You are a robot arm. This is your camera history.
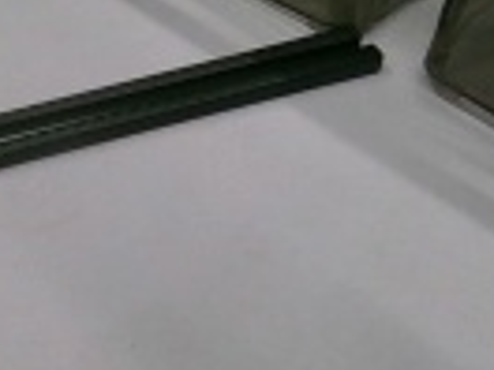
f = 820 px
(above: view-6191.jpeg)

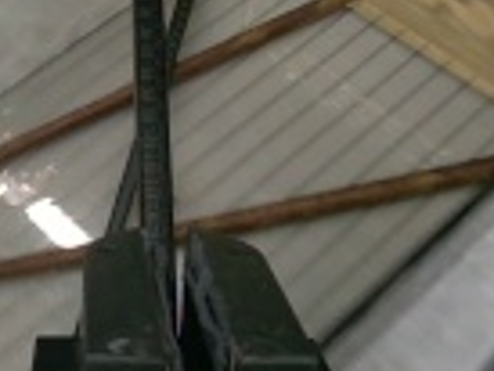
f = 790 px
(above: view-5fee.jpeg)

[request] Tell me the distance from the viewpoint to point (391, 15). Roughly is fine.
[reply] Approximately 31 centimetres.
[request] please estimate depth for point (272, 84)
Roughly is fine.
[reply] Approximately 29 centimetres.
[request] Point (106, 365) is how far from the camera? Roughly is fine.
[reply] Approximately 7 centimetres.
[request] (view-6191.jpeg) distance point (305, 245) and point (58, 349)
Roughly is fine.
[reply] Approximately 6 centimetres.
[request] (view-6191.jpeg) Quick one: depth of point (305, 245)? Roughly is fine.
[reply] Approximately 19 centimetres.
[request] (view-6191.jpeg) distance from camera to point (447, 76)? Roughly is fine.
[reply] Approximately 23 centimetres.
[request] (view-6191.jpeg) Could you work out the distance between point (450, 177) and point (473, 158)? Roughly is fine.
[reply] Approximately 1 centimetre.
